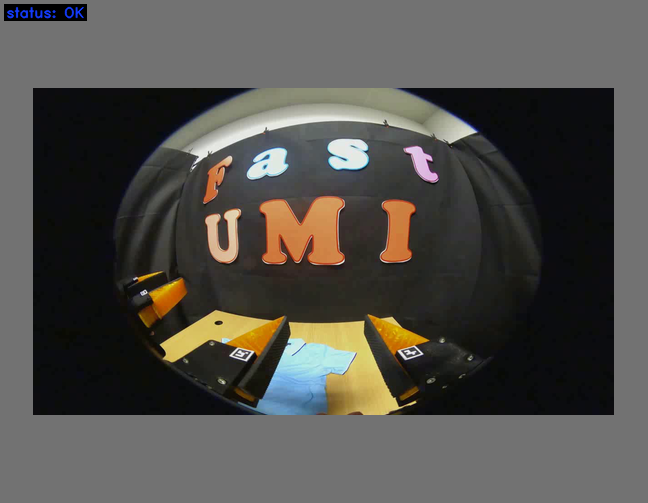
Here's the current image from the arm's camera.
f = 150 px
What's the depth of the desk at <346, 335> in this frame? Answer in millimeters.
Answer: 552
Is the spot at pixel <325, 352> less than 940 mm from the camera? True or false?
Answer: true
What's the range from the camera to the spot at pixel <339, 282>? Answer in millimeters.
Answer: 611
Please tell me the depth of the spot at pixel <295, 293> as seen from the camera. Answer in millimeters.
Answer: 633
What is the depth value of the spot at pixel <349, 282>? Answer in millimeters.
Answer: 611
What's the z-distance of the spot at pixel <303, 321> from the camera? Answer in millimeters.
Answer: 677
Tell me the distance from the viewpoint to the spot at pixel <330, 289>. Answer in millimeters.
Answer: 621
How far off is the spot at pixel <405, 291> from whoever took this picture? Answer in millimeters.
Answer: 611
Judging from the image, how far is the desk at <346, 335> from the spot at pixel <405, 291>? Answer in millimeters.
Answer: 367
